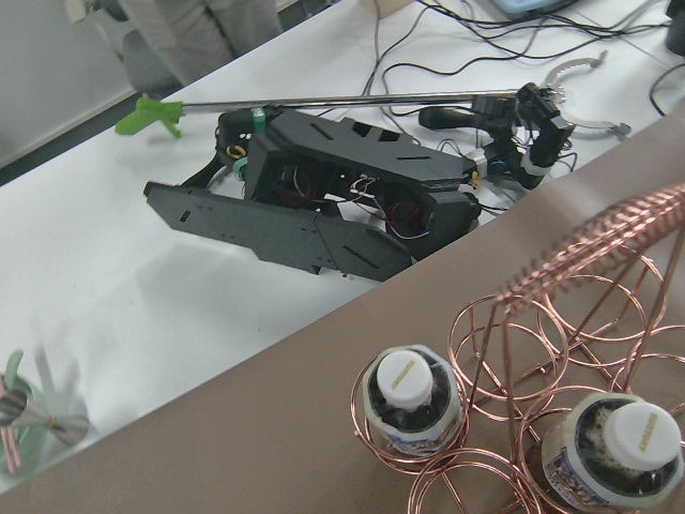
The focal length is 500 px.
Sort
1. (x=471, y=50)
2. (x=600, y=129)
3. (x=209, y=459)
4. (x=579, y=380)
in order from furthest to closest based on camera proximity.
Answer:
(x=471, y=50)
(x=600, y=129)
(x=209, y=459)
(x=579, y=380)

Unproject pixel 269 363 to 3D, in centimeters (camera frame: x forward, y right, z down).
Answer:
(56.1, -8.3, 11.7)

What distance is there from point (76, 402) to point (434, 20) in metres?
0.845

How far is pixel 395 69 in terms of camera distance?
33.25 inches

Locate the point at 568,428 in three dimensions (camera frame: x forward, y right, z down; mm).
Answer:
(295, 134, 100)

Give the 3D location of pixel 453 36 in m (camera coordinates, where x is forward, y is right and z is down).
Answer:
(0.834, 0.185, -0.374)

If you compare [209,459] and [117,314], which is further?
[117,314]

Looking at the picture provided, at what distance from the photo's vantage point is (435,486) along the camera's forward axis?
17.75 inches

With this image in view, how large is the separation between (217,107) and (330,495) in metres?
0.673

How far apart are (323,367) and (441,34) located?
0.615 meters

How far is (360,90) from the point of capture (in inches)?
33.74

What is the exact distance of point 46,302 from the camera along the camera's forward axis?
2.763 feet

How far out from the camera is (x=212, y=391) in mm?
568

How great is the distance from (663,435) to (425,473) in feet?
0.791

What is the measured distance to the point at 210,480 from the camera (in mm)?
520

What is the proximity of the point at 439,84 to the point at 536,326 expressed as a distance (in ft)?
1.528

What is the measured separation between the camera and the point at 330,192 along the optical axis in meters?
0.597

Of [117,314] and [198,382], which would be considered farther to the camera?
[117,314]

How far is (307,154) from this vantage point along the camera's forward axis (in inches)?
21.31

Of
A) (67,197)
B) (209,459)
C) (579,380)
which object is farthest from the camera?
(67,197)

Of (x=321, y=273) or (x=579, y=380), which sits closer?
(x=579, y=380)

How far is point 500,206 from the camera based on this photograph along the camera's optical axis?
2.001ft

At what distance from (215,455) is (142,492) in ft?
0.300
